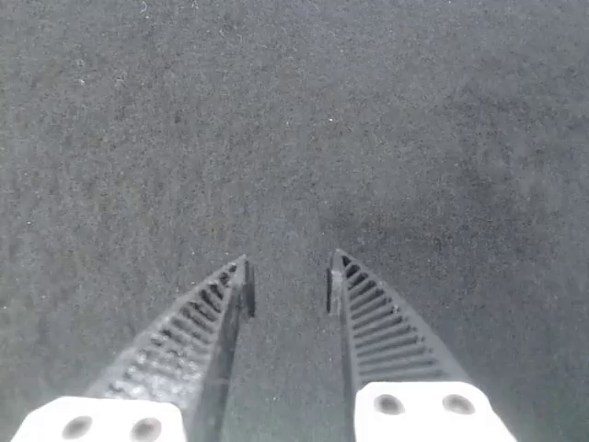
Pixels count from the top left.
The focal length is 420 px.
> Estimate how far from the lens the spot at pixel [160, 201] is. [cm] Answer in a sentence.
The spot at pixel [160, 201] lies at roughly 19.4 centimeters from the camera.
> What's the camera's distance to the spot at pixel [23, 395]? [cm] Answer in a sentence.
In camera coordinates, the spot at pixel [23, 395] has a depth of 17.7 centimeters.
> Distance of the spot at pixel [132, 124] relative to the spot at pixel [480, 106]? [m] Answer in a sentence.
In the real scene, the spot at pixel [480, 106] and the spot at pixel [132, 124] are separated by 0.167 meters, point to point.
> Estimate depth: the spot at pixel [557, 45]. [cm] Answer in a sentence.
From the viewpoint of this photo, the spot at pixel [557, 45] is 20.3 centimeters away.
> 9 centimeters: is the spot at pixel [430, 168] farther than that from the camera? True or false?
true
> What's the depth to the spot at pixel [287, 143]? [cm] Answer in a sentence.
The spot at pixel [287, 143] appears at a camera distance of 19.8 centimeters.
